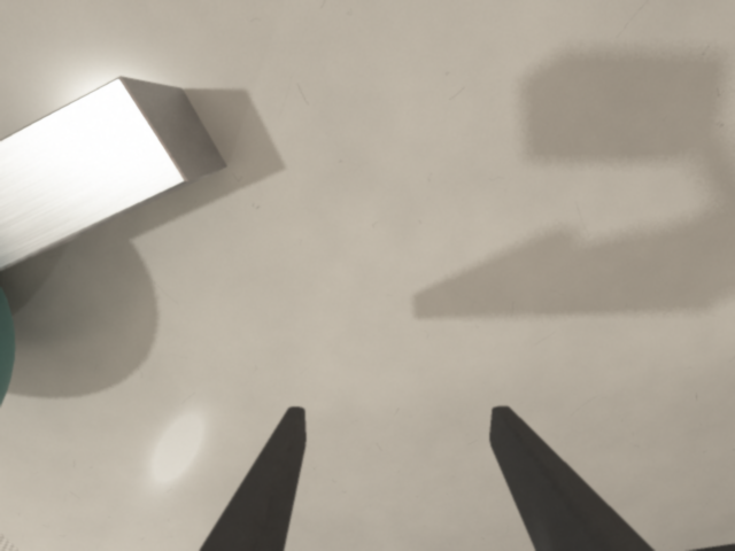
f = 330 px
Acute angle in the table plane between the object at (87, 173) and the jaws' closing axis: 23 deg
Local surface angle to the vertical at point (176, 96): 0 deg
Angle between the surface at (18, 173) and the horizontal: 0 deg
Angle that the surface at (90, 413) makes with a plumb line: 90 deg
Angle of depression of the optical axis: 65 deg
